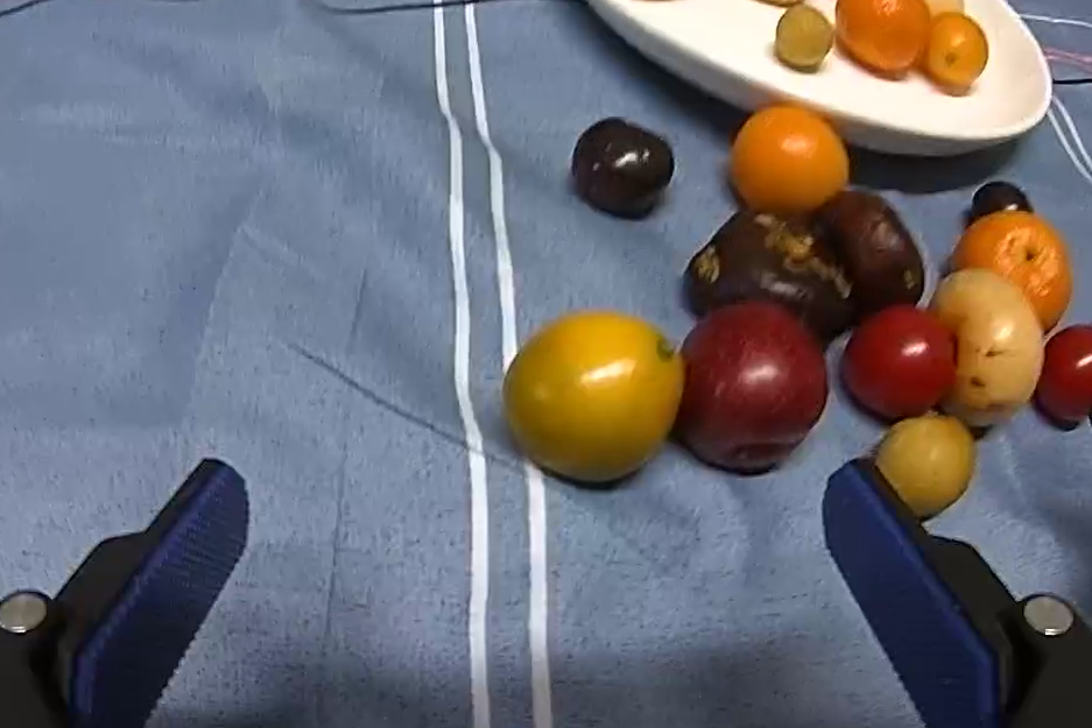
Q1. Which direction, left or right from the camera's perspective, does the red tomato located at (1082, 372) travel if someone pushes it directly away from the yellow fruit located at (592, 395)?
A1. right

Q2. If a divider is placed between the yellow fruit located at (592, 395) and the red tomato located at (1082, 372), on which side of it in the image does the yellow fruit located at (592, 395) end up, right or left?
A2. left

